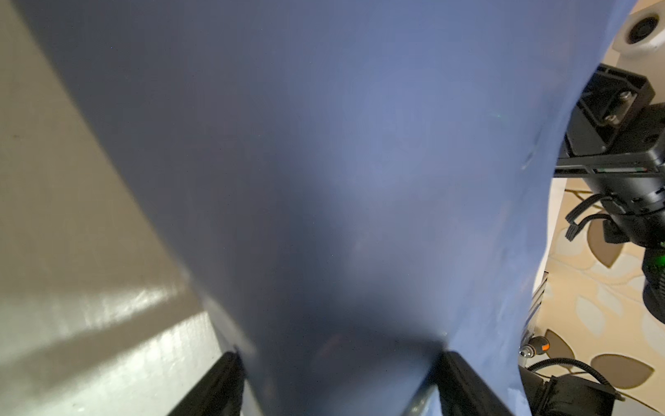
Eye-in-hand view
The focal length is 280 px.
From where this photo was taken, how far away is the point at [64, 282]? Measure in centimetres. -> Approximately 8.1 centimetres
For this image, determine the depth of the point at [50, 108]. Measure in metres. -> Approximately 0.072 metres
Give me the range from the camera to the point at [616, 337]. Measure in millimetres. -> Approximately 551 millimetres
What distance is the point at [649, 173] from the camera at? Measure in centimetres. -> Approximately 18.6 centimetres
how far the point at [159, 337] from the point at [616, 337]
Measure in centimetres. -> Approximately 82.2 centimetres
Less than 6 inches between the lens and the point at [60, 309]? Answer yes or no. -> Yes
